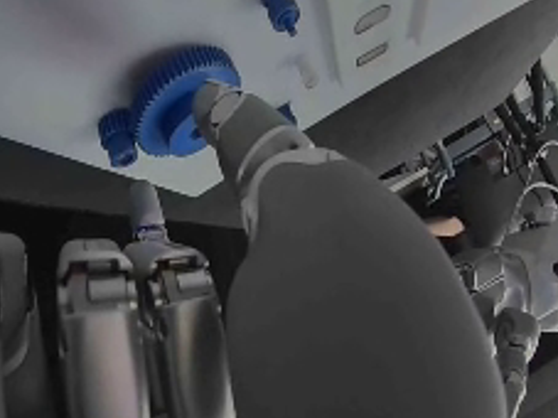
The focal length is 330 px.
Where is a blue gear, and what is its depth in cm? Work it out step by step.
Position in the image: (161, 111)
Endpoints: (152, 153), (211, 48)
Size in pixels = sqrt((211 - 152)^2 + (153 - 48)^2) = 120 px
Real size: about 5.6 cm
Depth = focal length * real size / size in pixels = 330 * 5.6 / 120 = 15.4 cm
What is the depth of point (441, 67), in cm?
29.9
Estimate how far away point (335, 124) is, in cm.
32.4
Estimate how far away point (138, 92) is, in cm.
15.3
